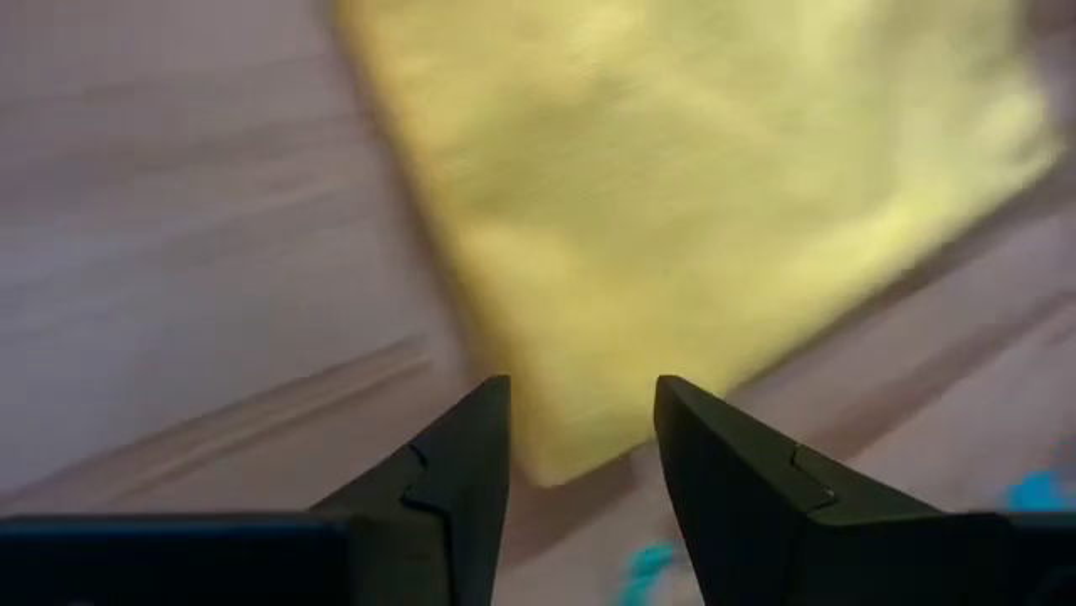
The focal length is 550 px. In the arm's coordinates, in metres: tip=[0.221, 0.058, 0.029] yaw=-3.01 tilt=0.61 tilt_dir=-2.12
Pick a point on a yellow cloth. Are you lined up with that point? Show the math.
Yellow cloth: pixel (693, 162)
Going straight down, the gripper lands at: (524, 395)
Error right in the image ~ 0.061 m
Error up in the image ~ 0.074 m
Image right, in the arm's axes = (cos(yaw), sin(yaw)) = (cos(-3.01), sin(-3.01)) = (-0.991, -0.131)
Image up, in the arm's axes = (-sin(yaw), cos(yaw)) = (0.131, -0.991)
Move = error right * image right + error up * image up = 0.061 * (-0.991, -0.131) + 0.074 * (0.131, -0.991) = (-0.051, -0.081) m
Target = tip + move = (0.221, 0.058) + (-0.051, -0.081) = (0.170, -0.023) m
Length of the move = sqrt((-0.051)**2 + (-0.081)**2) = 0.096 m
Lined up (within 0.02 m)? 0.096 >= 0.02, so no
